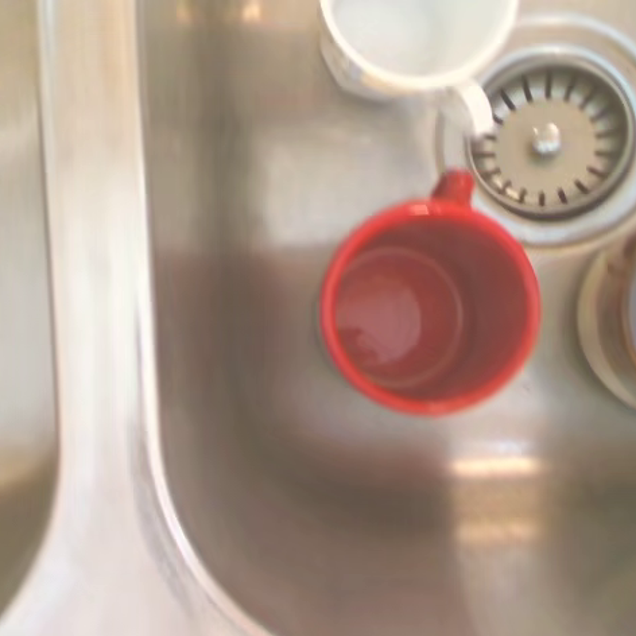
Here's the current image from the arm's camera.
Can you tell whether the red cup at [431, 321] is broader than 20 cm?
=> No.
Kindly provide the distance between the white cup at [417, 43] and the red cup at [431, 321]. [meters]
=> I'd say 0.138 m.
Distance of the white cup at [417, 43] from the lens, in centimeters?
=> The depth is 40.0 cm.
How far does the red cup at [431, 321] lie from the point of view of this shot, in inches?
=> About 16.5 in from the camera.
